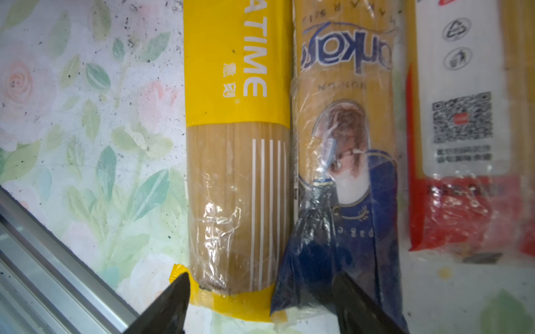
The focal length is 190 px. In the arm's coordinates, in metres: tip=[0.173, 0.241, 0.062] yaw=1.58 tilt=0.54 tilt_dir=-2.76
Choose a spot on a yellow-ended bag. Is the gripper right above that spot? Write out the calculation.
Yellow-ended bag: at (235, 86)
Where the gripper would land: (268, 264)
Gap right in the image ≈ -0.021 m
Gap up in the image ≈ 0.106 m
Image right, in the arm's axes = (cos(yaw), sin(yaw)) = (cos(1.58), sin(1.58)) = (-0.009, 1.000)
Image up, in the arm's axes = (-sin(yaw), cos(yaw)) = (-1.000, -0.009)
Move = gap right × image right + gap up × image up = -0.021 × (-0.009, 1.000) + 0.106 × (-1.000, -0.009) = (-0.106, -0.022) m
Goal = tip + move = (0.173, 0.241) + (-0.106, -0.022) = (0.067, 0.219) m
Length of the move = √((-0.106)² + (-0.022)²) = 0.108 m
Lined up (within 0.02 m)? 0.108 ≥ 0.02, so no
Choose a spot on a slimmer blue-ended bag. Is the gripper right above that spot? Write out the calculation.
Slimmer blue-ended bag: at (344, 116)
Where the gripper would land: (268, 264)
Gap right in the image ≈ 0.046 m
Gap up in the image ≈ 0.083 m
Image right, in the arm's axes = (cos(yaw), sin(yaw)) = (cos(1.58), sin(1.58)) = (-0.009, 1.000)
Image up, in the arm's axes = (-sin(yaw), cos(yaw)) = (-1.000, -0.009)
Move = gap right × image right + gap up × image up = 0.046 × (-0.009, 1.000) + 0.083 × (-1.000, -0.009) = (-0.083, 0.045) m
Goal = tip + move = (0.173, 0.241) + (-0.083, 0.045) = (0.090, 0.286) m
Length of the move = √((-0.083)² + 0.045²) = 0.094 m
Lined up (within 0.02 m)? 0.094 ≥ 0.02, so no
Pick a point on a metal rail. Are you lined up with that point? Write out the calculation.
Metal rail: at (57, 260)
Where the gripper would land: (268, 264)
Gap right in the image ≈ -0.221 m
Gap up in the image ≈ -0.024 m (measured parallel to the ground, though from here the point appears above the landing spot)
Image right, in the arm's axes = (cos(yaw), sin(yaw)) = (cos(1.58), sin(1.58)) = (-0.009, 1.000)
Image up, in the arm's axes = (-sin(yaw), cos(yaw)) = (-1.000, -0.009)
Move = gap right × image right + gap up × image up = -0.221 × (-0.009, 1.000) + (-0.024) × (-1.000, -0.009) = (0.026, -0.221) m
Goal = tip + move = (0.173, 0.241) + (0.026, -0.221) = (0.199, 0.020) m
Length of the move = √(0.026² + (-0.221)²) = 0.223 m
Lined up (within 0.02 m)? 0.223 ≥ 0.02, so no
